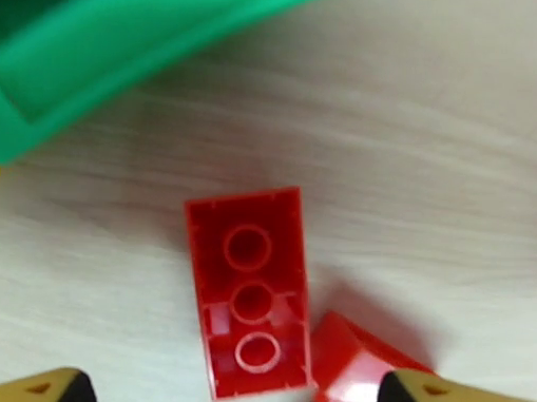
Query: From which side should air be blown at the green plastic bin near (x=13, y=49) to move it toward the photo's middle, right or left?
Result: left
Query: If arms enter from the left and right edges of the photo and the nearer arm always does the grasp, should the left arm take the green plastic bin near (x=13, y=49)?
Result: yes
